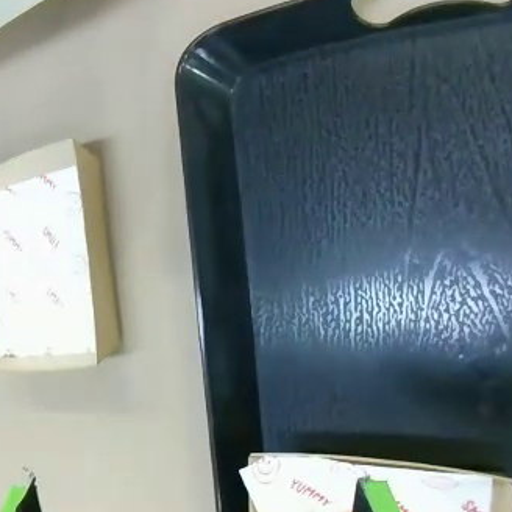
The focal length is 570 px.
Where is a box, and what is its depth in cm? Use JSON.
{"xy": [36, 247], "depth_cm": 40.7}
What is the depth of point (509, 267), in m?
0.226
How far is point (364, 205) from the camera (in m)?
0.262
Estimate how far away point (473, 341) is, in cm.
24.0
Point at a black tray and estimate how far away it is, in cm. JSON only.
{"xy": [436, 205], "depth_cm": 24.1}
